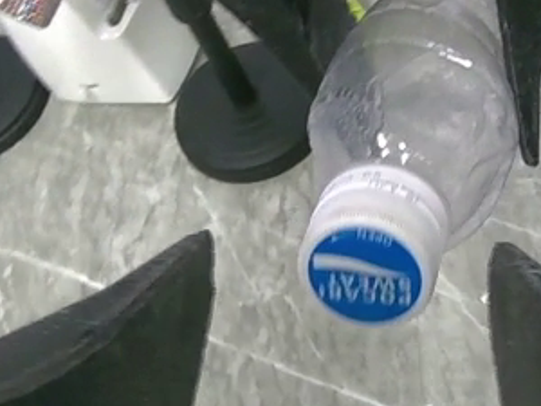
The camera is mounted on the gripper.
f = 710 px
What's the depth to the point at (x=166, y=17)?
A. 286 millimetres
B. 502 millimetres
B. 502 millimetres
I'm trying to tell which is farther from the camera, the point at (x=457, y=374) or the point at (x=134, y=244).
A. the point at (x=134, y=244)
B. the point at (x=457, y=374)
A. the point at (x=134, y=244)
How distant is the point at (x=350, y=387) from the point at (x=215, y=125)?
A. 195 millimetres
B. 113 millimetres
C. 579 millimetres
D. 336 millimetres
A. 195 millimetres
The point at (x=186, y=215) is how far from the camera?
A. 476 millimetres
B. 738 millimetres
A. 476 millimetres
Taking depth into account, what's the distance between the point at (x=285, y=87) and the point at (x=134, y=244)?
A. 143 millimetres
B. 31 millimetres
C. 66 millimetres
A. 143 millimetres
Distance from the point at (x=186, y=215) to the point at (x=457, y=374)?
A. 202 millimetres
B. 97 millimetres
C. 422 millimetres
A. 202 millimetres
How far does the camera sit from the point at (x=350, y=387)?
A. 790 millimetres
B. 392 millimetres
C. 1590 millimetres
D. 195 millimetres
B. 392 millimetres
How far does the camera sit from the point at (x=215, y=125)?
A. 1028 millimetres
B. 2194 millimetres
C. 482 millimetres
C. 482 millimetres
